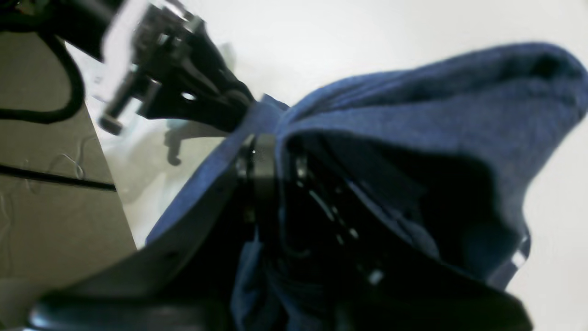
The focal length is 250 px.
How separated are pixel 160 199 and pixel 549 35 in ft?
1.091

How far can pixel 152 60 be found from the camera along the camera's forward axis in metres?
0.161

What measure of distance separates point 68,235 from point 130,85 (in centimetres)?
134.2

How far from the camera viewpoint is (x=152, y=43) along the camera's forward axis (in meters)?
0.158

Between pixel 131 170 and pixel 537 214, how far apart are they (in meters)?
0.325

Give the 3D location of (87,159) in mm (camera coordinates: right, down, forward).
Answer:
(-945, -31, 1155)

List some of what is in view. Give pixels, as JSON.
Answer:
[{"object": "fabric", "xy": [413, 115]}]

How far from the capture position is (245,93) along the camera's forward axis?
0.207m

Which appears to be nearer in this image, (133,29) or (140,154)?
(133,29)

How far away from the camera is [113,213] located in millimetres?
1078

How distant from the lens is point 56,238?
1.113 meters

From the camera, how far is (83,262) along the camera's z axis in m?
1.067

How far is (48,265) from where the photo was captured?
3.612 feet

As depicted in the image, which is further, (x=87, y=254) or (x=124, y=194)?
(x=87, y=254)

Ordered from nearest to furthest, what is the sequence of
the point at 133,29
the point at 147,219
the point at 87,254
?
the point at 133,29, the point at 147,219, the point at 87,254

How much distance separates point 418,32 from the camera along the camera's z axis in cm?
19.9

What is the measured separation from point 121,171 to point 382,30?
267mm

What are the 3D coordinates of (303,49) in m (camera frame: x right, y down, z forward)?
(0.009, -0.100, 0.217)
